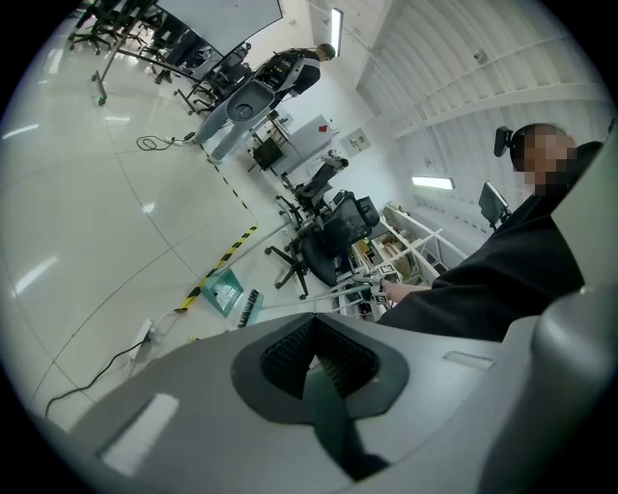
What distance separates the point at (408, 156) from the camera?
Answer: 9 feet
For this image, determine the depth of the point at (241, 202).
Answer: 5 feet
Work out how far the point at (408, 156) is from the point at (398, 298).
Answer: 13 feet
Estimate the distance between the camera and the point at (282, 142).
Answer: 8 feet
The point at (207, 212) to the point at (414, 133), how far?
Answer: 12 feet
What's the range from the camera to the point at (414, 133)?
Answer: 7 feet
Is the point at (263, 194) at less than 12 feet from the camera?
Answer: yes
